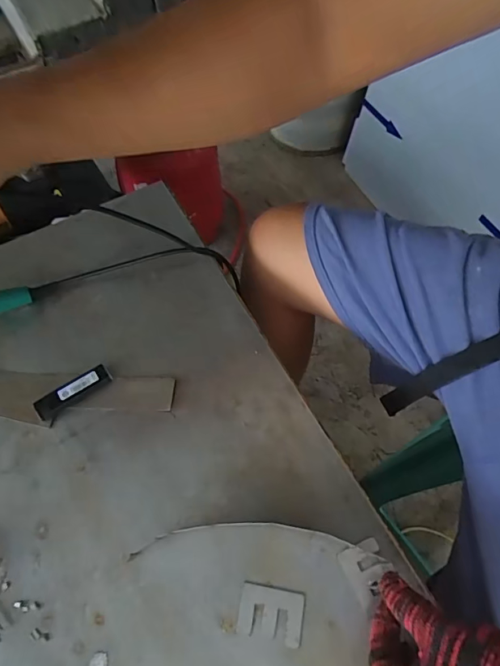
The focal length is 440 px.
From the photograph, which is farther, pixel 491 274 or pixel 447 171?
pixel 447 171

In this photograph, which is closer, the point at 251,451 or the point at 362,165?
the point at 251,451

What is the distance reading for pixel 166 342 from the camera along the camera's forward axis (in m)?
0.493

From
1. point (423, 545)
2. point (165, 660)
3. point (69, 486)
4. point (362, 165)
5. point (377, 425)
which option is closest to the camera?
point (165, 660)

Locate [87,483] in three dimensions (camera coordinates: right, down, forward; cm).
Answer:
(-15.7, 14.6, 42.0)

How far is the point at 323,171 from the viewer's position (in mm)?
1766

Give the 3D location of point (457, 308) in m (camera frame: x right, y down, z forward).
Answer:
(0.212, -0.025, 0.445)

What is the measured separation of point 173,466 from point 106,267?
259 mm

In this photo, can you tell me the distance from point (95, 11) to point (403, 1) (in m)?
2.368

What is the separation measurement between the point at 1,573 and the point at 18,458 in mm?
101

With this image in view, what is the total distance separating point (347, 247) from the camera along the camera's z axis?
51.6 centimetres

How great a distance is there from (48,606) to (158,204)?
1.505 ft

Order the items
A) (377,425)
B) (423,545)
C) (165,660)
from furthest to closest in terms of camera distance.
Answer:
1. (377,425)
2. (423,545)
3. (165,660)

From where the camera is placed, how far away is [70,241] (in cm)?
55.7

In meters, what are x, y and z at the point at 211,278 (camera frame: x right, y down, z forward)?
(-0.047, -0.066, 0.526)

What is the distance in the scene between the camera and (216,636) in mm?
361

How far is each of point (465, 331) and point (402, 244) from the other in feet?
0.396

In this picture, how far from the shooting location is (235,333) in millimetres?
495

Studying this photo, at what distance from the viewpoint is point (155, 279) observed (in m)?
0.532

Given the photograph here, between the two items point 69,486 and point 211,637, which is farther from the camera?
point 69,486

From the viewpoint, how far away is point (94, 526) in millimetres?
402

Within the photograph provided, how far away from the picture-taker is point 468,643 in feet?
0.916

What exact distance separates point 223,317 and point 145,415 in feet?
0.458
